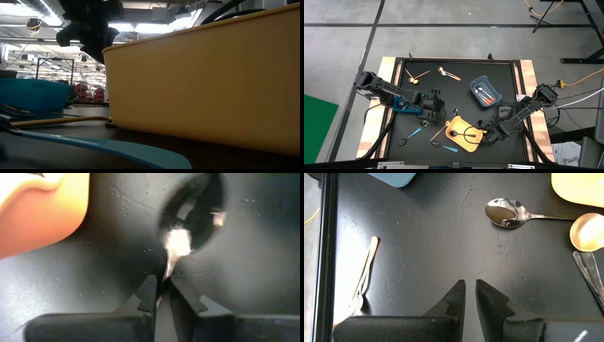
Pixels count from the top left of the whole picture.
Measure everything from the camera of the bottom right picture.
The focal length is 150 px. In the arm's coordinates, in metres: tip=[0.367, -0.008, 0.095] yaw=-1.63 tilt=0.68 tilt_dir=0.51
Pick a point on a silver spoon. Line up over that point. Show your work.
Silver spoon: pixel (504, 214)
Spot straight below the gripper: (494, 288)
Gap right in the image ≈ 0.023 m
Gap up in the image ≈ 0.089 m
Image right, in the arm's axes = (cos(yaw), sin(yaw)) = (cos(-1.63), sin(-1.63)) = (-0.059, -0.998)
Image up, in the arm's axes = (-sin(yaw), cos(yaw)) = (0.998, -0.059)
Move = gap right · image right + gap up · image up = 0.023 · (-0.059, -0.998) + 0.089 · (0.998, -0.059) = (0.087, -0.028) m
New position = tip + move = (0.367, -0.008) + (0.087, -0.028) = (0.454, -0.036) m
Length of the move = √(0.087² + (-0.028)²) = 0.091 m
Lined up before the move (within 0.02 m)? 0.091 ≥ 0.02, so no
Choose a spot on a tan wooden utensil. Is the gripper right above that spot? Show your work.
Tan wooden utensil: pixel (366, 266)
Spot straight below the gripper: (494, 288)
Gap right in the image ≈ -0.250 m
Gap up in the image ≈ 0.043 m
Image right, in the arm's axes = (cos(yaw), sin(yaw)) = (cos(-1.63), sin(-1.63)) = (-0.059, -0.998)
Image up, in the arm's axes = (-sin(yaw), cos(yaw)) = (0.998, -0.059)
Move = gap right · image right + gap up · image up = -0.250 · (-0.059, -0.998) + 0.043 · (0.998, -0.059) = (0.058, 0.247) m
New position = tip + move = (0.367, -0.008) + (0.058, 0.247) = (0.425, 0.239) m
Length of the move = √(0.058² + 0.247²) = 0.254 m
Lined up (within 0.02 m)? 0.254 ≥ 0.02, so no
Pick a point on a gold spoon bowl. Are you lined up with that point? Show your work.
Gold spoon bowl: pixel (586, 232)
Spot straight below the gripper: (494, 288)
Gap right in the image ≈ 0.102 m
Gap up in the image ≈ 0.055 m
Image right, in the arm's axes = (cos(yaw), sin(yaw)) = (cos(-1.63), sin(-1.63)) = (-0.059, -0.998)
Image up, in the arm's axes = (-sin(yaw), cos(yaw)) = (0.998, -0.059)
Move = gap right · image right + gap up · image up = 0.102 · (-0.059, -0.998) + 0.055 · (0.998, -0.059) = (0.049, -0.105) m
New position = tip + move = (0.367, -0.008) + (0.049, -0.105) = (0.416, -0.113) m
Length of the move = √(0.049² + (-0.105)²) = 0.116 m
Lined up (within 0.02 m)? 0.116 ≥ 0.02, so no
